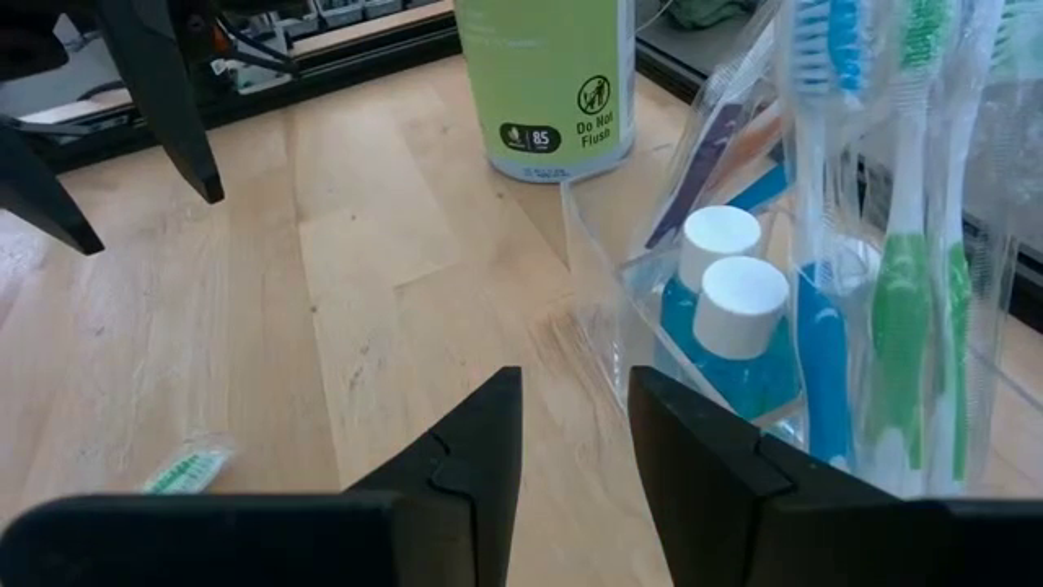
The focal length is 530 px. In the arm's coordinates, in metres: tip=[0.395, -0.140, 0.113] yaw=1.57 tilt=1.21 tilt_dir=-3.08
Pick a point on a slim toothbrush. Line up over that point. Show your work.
Slim toothbrush: pixel (900, 320)
Spot straight below the gripper: (603, 585)
Error right in the image ≈ 0.078 m
Error up in the image ≈ 0.020 m
Image right, in the arm's axes = (cos(yaw), sin(yaw)) = (cos(1.57), sin(1.57)) = (0.001, 1.000)
Image up, in the arm's axes = (-sin(yaw), cos(yaw)) = (-1.000, 0.001)
Move = error right × image right + error up × image up = 0.078 × (0.001, 1.000) + 0.020 × (-1.000, 0.001) = (-0.020, 0.078) m
Target = tip + move = (0.395, -0.140) + (-0.020, 0.078) = (0.375, -0.062) m
Length of the move = √((-0.020)² + 0.078²) = 0.081 m
Lined up before the move (within 0.02 m)? 0.081 ≥ 0.02, so no
